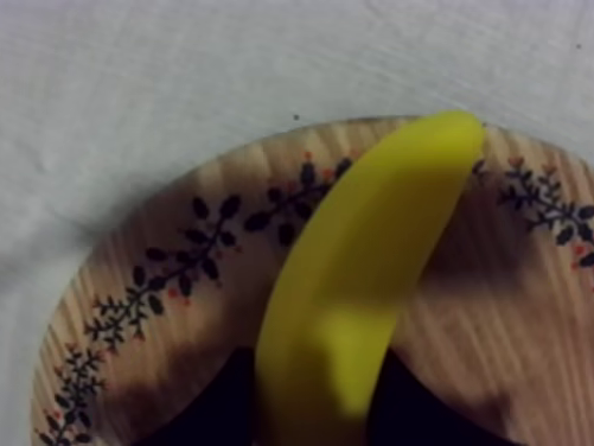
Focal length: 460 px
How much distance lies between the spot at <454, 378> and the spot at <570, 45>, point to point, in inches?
5.5 inches.

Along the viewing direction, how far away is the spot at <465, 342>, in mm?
155 millimeters.

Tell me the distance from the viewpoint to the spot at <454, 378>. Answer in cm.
15.8 centimeters.

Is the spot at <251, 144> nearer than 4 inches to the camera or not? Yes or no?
No.

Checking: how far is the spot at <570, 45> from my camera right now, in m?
0.149 meters.

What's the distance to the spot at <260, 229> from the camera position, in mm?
157 millimeters.

